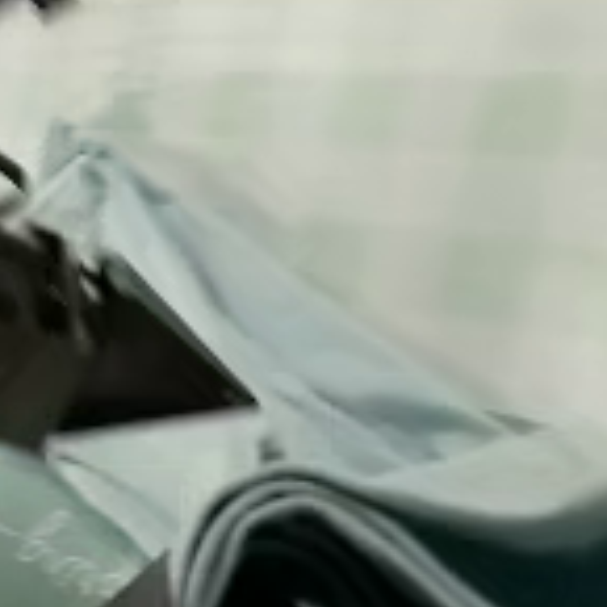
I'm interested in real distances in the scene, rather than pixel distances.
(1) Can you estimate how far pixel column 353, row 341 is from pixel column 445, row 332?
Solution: 0.044 m
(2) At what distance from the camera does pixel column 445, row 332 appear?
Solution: 0.458 m
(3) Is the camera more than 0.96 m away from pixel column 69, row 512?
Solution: no
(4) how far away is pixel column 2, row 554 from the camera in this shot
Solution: 0.553 m
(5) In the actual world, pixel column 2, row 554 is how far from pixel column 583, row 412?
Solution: 0.343 m
